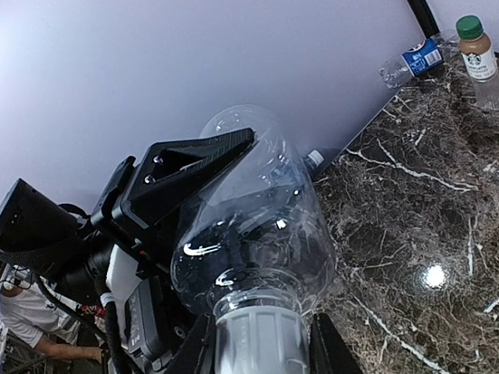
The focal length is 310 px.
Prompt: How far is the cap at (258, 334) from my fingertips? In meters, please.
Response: 0.017 meters

